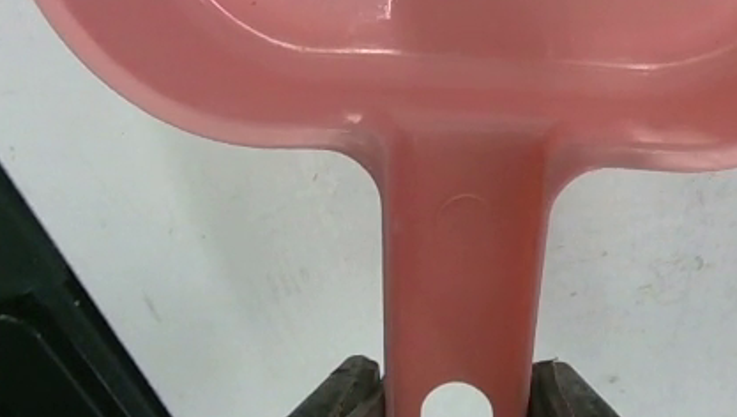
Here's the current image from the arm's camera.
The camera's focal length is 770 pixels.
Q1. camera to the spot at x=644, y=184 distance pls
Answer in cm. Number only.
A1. 19.7

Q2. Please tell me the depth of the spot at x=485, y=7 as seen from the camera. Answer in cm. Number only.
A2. 14.6

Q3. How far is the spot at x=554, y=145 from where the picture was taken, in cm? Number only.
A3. 11.1

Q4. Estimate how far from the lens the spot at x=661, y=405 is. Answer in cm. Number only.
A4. 25.2

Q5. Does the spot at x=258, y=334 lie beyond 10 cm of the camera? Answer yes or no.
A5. yes

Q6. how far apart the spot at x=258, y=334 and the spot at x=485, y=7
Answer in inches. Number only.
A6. 5.3

